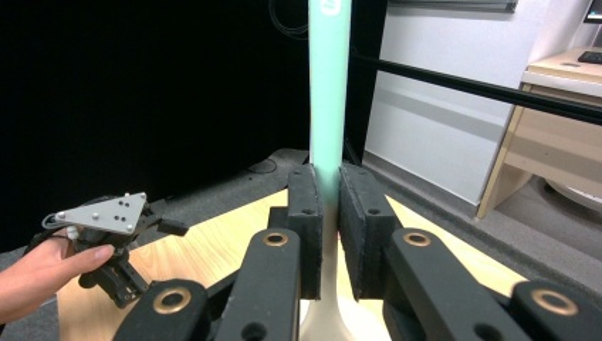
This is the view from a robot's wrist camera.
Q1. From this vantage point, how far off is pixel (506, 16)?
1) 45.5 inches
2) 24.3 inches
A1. 1

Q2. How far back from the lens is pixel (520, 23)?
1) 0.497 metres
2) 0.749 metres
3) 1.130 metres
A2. 3

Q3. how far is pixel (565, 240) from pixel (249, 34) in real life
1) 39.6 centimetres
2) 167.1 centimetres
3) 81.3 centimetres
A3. 2

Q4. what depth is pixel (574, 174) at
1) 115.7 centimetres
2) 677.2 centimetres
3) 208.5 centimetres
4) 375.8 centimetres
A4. 1

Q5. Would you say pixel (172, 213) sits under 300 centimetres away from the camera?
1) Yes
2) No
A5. 1

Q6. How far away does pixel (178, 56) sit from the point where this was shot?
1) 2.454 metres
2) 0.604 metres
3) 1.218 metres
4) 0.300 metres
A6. 3

